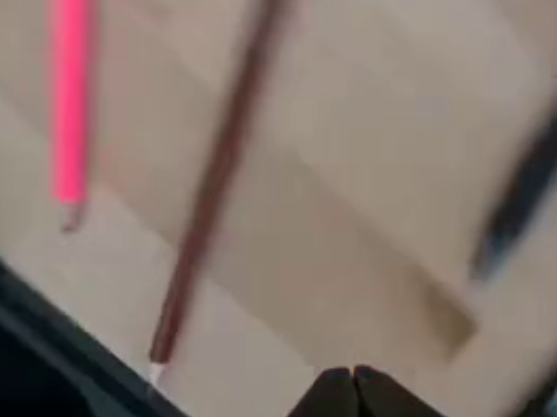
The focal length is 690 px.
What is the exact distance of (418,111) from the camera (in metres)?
0.20

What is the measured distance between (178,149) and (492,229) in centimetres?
9.8

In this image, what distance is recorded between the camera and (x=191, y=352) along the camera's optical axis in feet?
0.75

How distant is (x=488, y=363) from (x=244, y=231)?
0.286 ft

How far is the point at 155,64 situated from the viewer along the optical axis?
0.21 m

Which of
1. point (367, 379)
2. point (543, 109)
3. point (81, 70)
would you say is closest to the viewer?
point (367, 379)

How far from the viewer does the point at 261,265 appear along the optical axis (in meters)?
0.22

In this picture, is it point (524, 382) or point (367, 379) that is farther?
point (524, 382)

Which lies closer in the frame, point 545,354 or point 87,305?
point 545,354

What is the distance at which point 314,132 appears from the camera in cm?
20.7

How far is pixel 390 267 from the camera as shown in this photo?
0.692 ft

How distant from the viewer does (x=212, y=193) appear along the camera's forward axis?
216 mm

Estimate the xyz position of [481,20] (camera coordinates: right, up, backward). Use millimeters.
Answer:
(56, 51, -194)

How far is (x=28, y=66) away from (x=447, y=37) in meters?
0.13

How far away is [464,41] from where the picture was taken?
0.20 meters

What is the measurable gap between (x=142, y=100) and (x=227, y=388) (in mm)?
98

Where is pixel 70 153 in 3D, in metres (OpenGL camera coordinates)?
(-0.066, 0.017, -0.220)

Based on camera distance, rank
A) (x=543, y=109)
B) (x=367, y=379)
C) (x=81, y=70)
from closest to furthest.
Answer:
(x=367, y=379) → (x=543, y=109) → (x=81, y=70)

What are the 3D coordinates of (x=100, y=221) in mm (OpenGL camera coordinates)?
(-58, -5, -225)

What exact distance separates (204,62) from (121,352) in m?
0.10

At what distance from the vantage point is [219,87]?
0.21 m

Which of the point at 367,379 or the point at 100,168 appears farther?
the point at 100,168

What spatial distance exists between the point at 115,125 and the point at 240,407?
101mm
